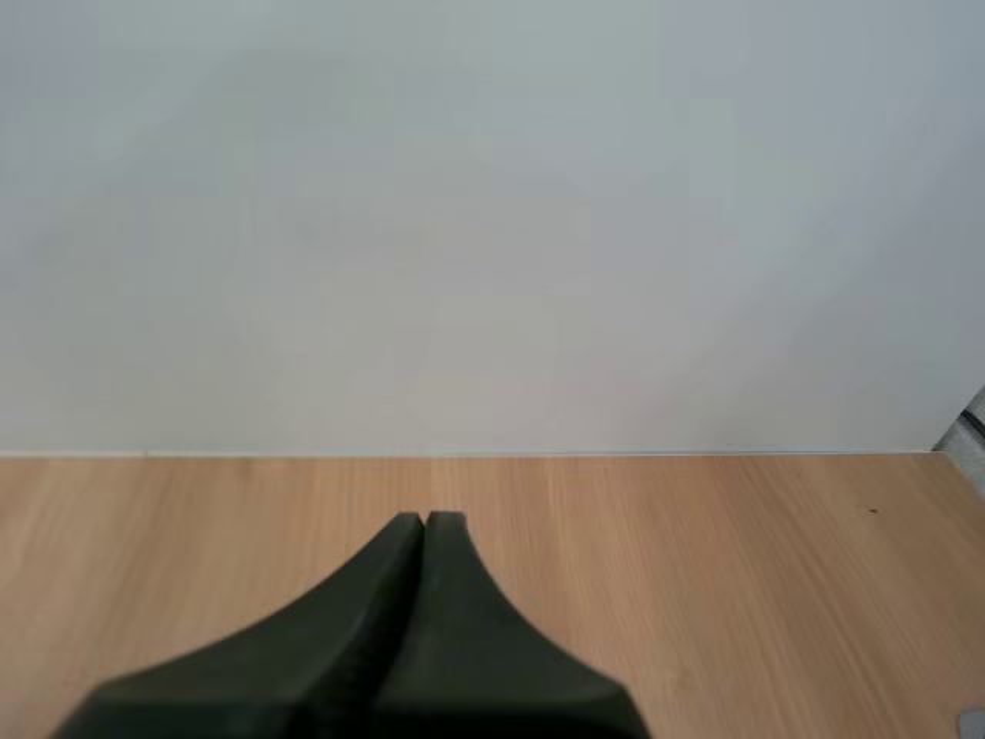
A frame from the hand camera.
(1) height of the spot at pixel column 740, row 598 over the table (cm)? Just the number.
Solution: 0.0
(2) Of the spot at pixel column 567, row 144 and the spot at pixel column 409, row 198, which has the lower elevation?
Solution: spot at pixel column 409, row 198
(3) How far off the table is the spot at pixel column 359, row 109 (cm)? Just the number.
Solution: 24.5
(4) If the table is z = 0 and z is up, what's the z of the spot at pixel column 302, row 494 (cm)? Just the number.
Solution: 0.0
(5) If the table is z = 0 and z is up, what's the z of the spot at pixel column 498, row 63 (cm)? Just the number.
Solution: 26.9
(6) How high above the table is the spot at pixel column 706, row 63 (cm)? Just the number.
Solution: 27.4
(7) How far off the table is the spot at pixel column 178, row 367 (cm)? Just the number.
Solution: 8.4
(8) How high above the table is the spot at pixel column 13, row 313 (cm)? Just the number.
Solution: 12.4
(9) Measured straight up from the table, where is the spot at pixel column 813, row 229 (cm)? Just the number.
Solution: 19.2
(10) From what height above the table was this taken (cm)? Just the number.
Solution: 33.8
